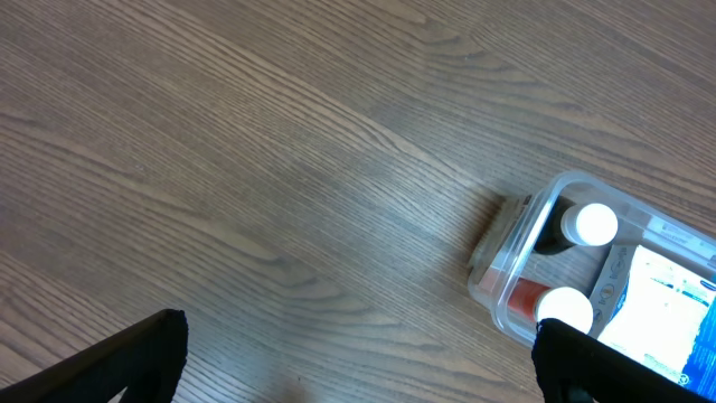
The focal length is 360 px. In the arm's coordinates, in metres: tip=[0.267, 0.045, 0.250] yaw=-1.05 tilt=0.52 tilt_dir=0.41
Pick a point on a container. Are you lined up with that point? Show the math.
Container: pixel (506, 262)
Going straight down, the gripper lands at: (340, 254)
Error right in the picture ≈ 0.126 m
Error up in the picture ≈ 0.000 m
Picture right, in the arm's axes = (cos(yaw), sin(yaw)) = (cos(-1.05), sin(-1.05)) = (0.498, -0.867)
Picture up, in the arm's axes = (-sin(yaw), cos(yaw)) = (0.867, 0.498)
Move = error right * picture right + error up * picture up = 0.126 * (0.498, -0.867) + 0.000 * (0.867, 0.498) = (0.063, -0.109) m
Target = tip + move = (0.267, 0.045) + (0.063, -0.109) = (0.330, -0.064) m
Length of the move = sqrt(0.063^2 + (-0.109)^2) = 0.126 m
Lined up (within 0.02 m)? 0.126 >= 0.02, so no
